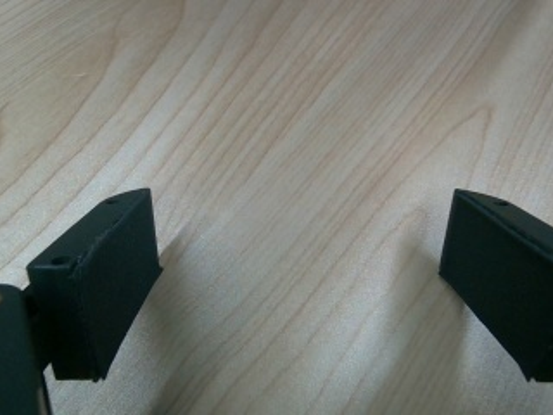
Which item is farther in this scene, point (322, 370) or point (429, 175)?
point (429, 175)

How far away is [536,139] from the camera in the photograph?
122mm

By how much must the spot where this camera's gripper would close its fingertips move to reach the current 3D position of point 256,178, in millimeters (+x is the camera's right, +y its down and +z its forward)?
(-14, -11, 2)

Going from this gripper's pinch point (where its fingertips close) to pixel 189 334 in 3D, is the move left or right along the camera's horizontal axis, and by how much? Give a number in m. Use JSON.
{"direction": "left", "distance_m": 0.030}

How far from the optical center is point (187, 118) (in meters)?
0.124

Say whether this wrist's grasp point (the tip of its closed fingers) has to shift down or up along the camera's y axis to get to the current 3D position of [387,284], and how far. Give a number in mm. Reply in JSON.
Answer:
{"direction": "down", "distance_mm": 18}

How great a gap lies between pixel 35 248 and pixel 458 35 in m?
0.162

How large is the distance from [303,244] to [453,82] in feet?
0.268

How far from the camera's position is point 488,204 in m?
0.079

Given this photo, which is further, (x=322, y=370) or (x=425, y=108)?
(x=425, y=108)

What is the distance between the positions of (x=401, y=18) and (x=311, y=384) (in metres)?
0.136

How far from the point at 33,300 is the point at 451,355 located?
0.301ft

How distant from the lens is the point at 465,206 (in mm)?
82

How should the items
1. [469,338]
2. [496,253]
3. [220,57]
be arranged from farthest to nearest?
1. [220,57]
2. [469,338]
3. [496,253]

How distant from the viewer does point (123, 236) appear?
7.4 cm

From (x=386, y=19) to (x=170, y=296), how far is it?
12.8 centimetres

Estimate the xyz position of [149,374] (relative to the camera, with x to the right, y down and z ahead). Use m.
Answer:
(-0.031, 0.040, 0.089)

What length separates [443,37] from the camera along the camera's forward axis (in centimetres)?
14.2

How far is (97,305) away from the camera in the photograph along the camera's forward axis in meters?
0.065

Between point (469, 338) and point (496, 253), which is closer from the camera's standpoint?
point (496, 253)

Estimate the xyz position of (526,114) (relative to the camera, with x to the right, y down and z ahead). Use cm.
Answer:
(8.3, -3.1, 12.6)

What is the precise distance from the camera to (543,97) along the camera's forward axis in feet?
0.425

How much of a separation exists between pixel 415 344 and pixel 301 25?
0.118 meters

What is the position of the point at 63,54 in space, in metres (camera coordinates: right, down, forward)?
(-0.079, -0.057, 0.136)

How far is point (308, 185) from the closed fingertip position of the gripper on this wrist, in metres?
0.009

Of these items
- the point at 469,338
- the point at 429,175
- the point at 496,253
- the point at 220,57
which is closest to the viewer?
the point at 496,253

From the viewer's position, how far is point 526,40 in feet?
0.465
